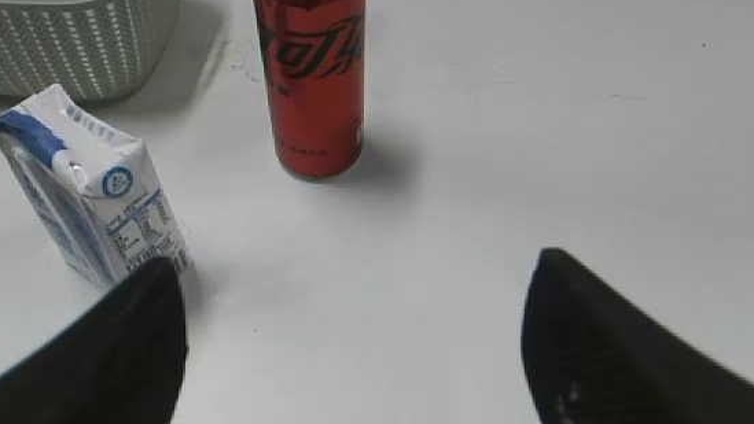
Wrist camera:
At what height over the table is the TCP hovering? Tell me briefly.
The tool tip's height over the table is 20.6 cm.
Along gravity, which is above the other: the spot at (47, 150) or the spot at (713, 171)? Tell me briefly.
The one that's higher is the spot at (47, 150).
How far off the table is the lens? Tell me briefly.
The camera is 31.6 cm above the table.
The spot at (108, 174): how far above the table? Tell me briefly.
Measured up from the table, the spot at (108, 174) is at 10.1 cm.
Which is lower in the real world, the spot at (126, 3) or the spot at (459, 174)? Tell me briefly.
The one that's lower is the spot at (459, 174).
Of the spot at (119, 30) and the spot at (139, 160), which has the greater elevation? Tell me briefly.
Of the spot at (119, 30) and the spot at (139, 160), the spot at (139, 160) is higher.
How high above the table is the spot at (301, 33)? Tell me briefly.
Relative to the table, the height of the spot at (301, 33) is 11.5 cm.
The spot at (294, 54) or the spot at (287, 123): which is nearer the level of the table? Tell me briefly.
Of the spot at (294, 54) and the spot at (287, 123), the spot at (287, 123) is lower.
